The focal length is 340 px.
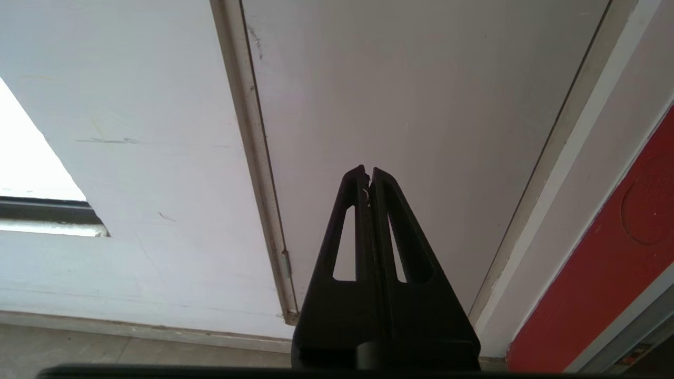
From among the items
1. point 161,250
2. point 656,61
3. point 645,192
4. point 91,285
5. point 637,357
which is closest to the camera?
point 656,61

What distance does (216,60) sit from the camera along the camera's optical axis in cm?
52.8

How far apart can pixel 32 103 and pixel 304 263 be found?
0.642 m

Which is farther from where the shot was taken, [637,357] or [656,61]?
[637,357]

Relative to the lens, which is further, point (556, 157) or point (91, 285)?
point (91, 285)

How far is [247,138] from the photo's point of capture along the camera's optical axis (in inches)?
24.86

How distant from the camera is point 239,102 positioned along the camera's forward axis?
584mm

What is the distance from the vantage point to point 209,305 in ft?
3.378

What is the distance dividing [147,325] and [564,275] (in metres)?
1.252

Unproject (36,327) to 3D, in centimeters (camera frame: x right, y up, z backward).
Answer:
(-110.7, -49.8, -124.4)

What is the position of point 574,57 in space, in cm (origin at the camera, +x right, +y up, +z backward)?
(34.5, 19.7, -49.6)

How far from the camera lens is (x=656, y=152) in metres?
0.508

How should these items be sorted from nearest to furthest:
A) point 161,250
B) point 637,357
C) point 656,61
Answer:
point 656,61, point 637,357, point 161,250

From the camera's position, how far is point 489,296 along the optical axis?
2.892 ft

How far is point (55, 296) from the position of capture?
1.112 meters

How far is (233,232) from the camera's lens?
791 mm

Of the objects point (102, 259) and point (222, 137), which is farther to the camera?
point (102, 259)

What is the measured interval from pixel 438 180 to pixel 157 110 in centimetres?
53.2

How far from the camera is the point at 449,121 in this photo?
1.910ft

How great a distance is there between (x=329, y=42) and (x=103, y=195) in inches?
23.91

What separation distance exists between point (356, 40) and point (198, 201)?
46.7cm

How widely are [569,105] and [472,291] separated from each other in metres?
0.532

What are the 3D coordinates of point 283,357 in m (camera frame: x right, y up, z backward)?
(-0.184, -0.556, -1.148)
